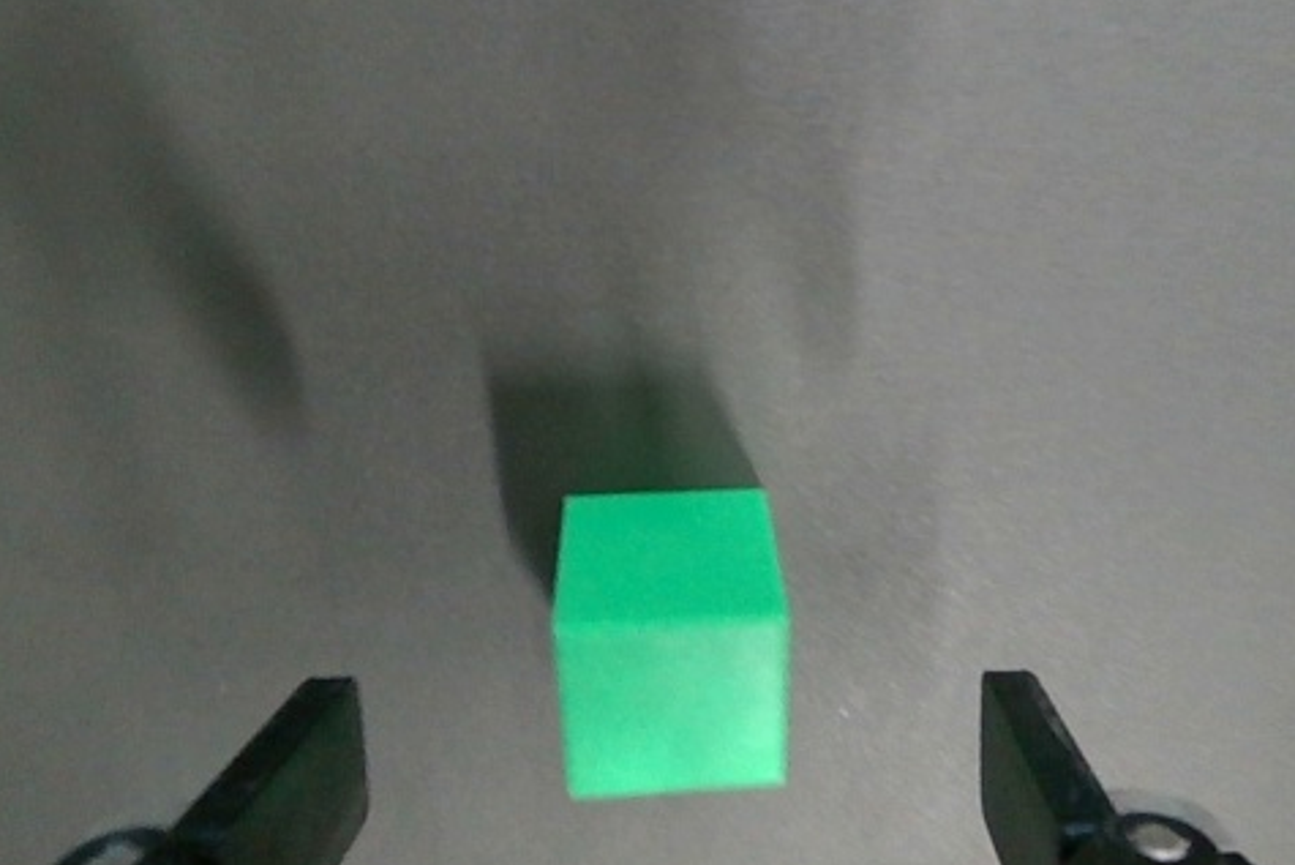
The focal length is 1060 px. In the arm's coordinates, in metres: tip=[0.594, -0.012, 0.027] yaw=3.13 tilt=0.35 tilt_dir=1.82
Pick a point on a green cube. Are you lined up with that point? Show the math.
Green cube: pixel (672, 639)
Spot straight below the gripper: (675, 744)
Offset right in the image ≈ 0.001 m
Offset up in the image ≈ 0.023 m
Image right, in the arm's axes = (cos(yaw), sin(yaw)) = (cos(3.13), sin(3.13)) = (-1.000, 0.012)
Image up, in the arm's axes = (-sin(yaw), cos(yaw)) = (-0.012, -1.000)
Move = offset right × image right + offset up × image up = 0.001 × (-1.000, 0.012) + 0.023 × (-0.012, -1.000) = (-0.001, -0.023) m
Goal = tip + move = (0.594, -0.012) + (-0.001, -0.023) = (0.593, -0.035) m
Length of the move = √((-0.001)² + (-0.023)²) = 0.023 m
Lined up (within 0.02 m)? 0.023 ≥ 0.02, so no
